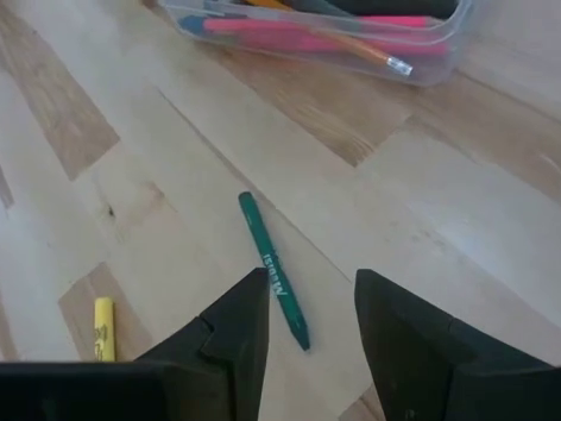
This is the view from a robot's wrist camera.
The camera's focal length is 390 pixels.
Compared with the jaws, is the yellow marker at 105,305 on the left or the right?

left

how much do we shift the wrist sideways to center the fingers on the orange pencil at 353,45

right by 3.5 cm

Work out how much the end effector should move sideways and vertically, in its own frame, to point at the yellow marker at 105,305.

left by 10.5 cm; down by 6.3 cm

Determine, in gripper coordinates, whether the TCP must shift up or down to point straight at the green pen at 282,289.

down

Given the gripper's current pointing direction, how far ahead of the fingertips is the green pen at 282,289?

around 6.4 cm

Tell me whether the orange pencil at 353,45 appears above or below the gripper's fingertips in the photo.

above

